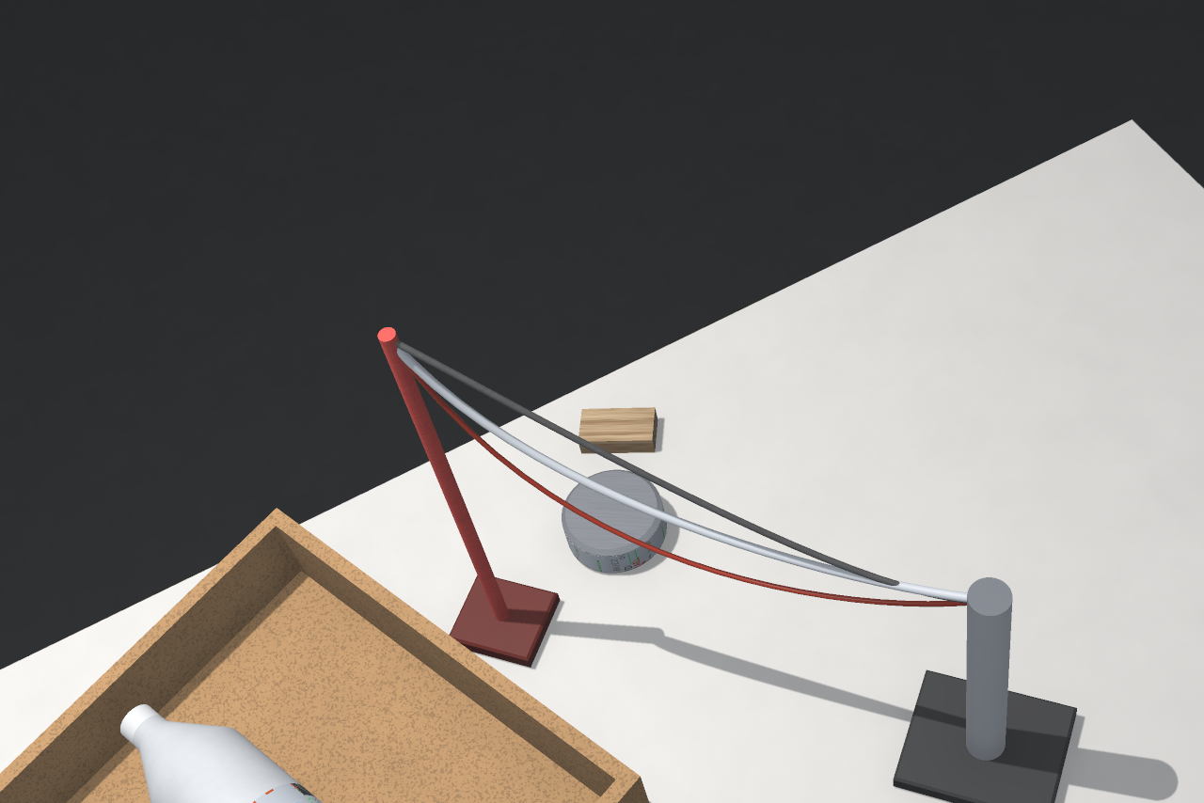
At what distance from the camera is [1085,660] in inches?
52.91

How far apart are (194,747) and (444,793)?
193mm

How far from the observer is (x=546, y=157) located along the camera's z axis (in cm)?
301.5

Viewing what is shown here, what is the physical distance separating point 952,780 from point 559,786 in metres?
0.30

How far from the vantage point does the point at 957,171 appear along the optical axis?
2.85 metres

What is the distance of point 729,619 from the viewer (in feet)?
4.64

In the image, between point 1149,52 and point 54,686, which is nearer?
point 54,686

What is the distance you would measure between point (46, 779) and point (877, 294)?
816 millimetres

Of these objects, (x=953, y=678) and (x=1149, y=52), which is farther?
(x=1149, y=52)

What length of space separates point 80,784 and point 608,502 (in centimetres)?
48.2

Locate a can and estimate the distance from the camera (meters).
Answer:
(604, 543), 1.435 meters

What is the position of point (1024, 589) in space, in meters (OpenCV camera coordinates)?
(0.334, 0.148, 1.389)

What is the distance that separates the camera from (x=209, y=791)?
1296 mm

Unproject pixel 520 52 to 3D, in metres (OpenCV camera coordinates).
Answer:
(-0.147, -0.633, 3.186)

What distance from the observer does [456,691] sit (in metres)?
1.41

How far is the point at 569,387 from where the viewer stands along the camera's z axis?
2708 mm

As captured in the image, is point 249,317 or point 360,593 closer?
point 360,593

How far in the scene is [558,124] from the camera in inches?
120.42
